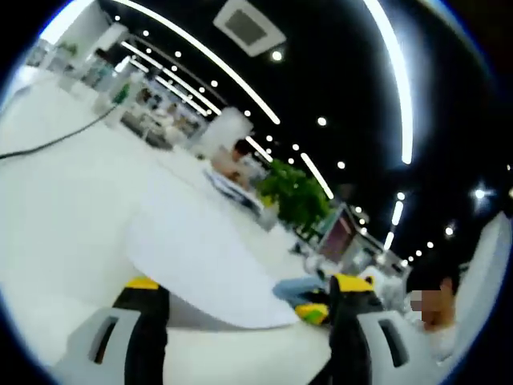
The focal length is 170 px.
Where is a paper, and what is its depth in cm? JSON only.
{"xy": [184, 244], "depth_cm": 19.8}
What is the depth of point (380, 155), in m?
2.61
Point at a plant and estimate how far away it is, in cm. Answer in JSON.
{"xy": [300, 196], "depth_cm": 59.0}
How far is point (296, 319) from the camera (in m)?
0.19
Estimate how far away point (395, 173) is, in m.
2.60
